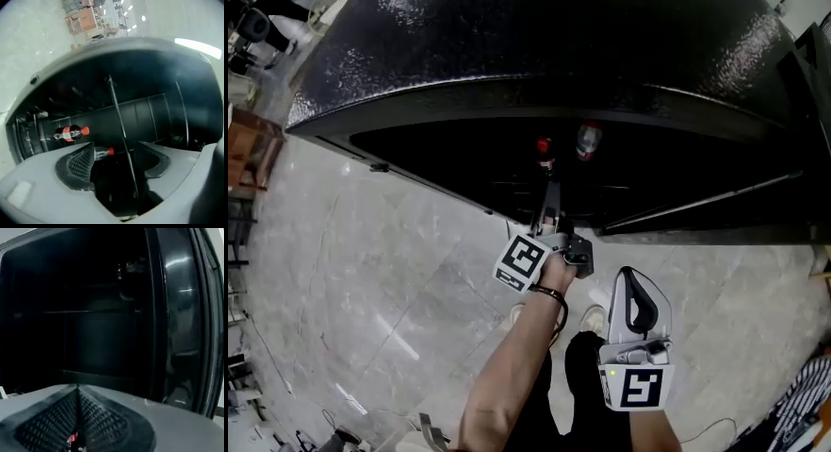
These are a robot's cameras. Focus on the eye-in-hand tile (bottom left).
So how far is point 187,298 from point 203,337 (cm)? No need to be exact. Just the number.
4
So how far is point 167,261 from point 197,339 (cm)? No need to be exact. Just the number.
9
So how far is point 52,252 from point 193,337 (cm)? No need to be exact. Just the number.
29
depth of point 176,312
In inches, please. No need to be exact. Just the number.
5
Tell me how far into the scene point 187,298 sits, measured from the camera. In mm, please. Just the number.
127
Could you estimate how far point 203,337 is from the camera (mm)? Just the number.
121
